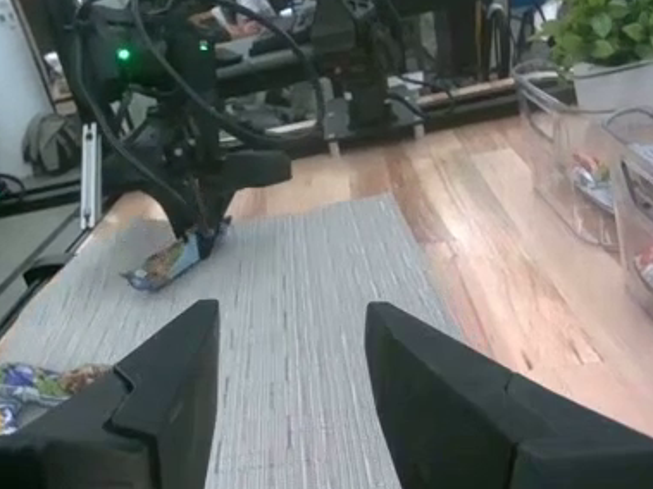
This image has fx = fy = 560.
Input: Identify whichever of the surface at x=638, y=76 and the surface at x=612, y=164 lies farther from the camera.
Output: the surface at x=638, y=76
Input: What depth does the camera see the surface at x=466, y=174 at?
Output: 59.5 centimeters
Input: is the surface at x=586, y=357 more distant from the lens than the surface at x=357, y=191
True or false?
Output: false
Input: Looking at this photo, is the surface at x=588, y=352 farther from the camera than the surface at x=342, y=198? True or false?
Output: false
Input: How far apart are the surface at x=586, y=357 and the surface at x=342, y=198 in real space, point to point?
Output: 30.8 centimeters
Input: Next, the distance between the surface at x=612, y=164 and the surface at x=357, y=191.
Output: 28.8 centimeters
